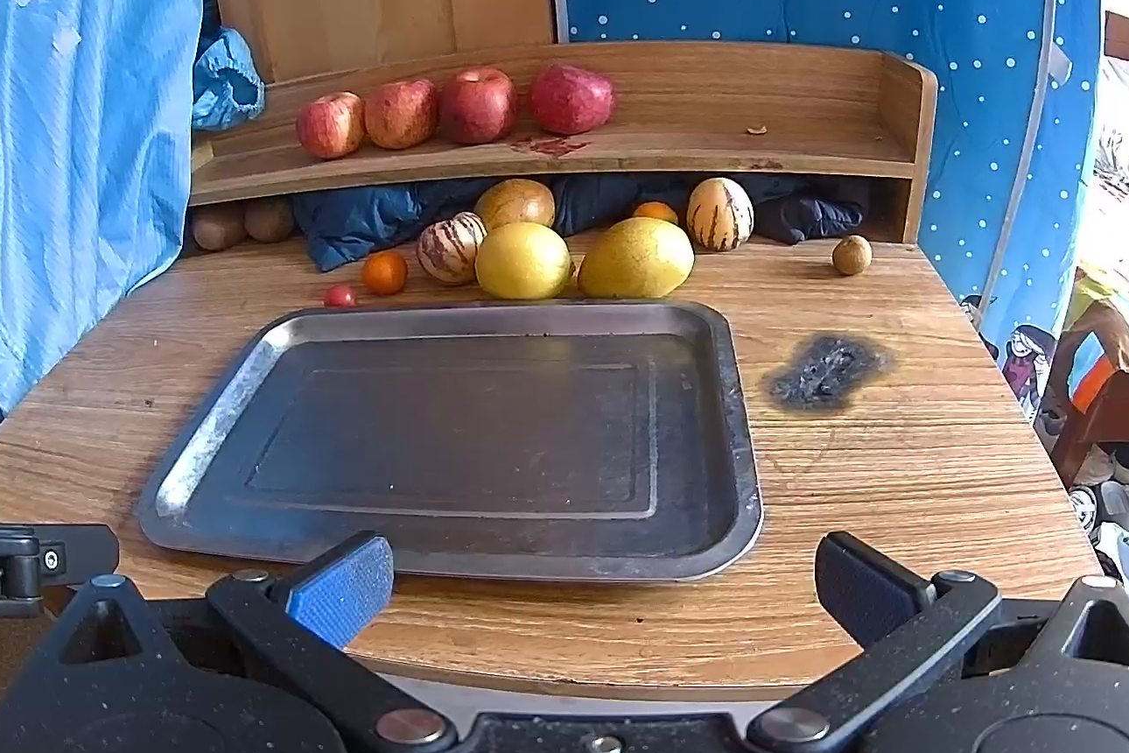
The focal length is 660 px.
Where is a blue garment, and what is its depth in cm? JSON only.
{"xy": [82, 141], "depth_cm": 40.3}
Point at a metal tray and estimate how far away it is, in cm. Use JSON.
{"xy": [574, 441], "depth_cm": 31.9}
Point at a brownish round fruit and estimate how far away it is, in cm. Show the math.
Pixel: (515, 200)
Opposite edges: (474, 208), (554, 200)
Span in pixels = √((554 - 474)² + (208 - 200)²) = 80 px
Actual span ≈ 6.0 cm
Distance from the camera = focal length × actual span / span in pixels = 660 × 6.0 / 80 = 49.5 cm
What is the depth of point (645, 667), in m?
0.217
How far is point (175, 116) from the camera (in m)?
0.468
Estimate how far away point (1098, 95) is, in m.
0.394
